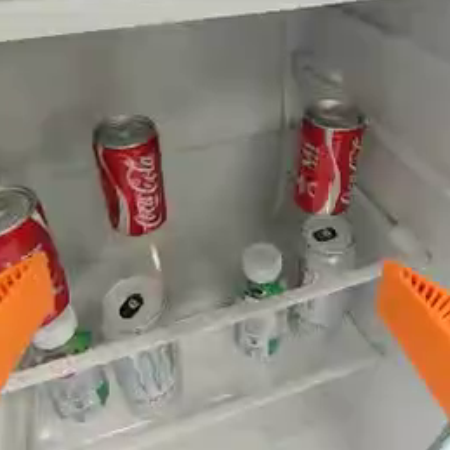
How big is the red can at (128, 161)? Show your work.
Real span ≈ 11.3 cm
Edges: (122, 117), (139, 236)
Span in the image = √((139 − 122)² + (236 − 117)²) = 120 px
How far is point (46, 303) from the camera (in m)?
0.175
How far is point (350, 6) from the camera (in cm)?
39.9
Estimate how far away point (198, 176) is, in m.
0.561
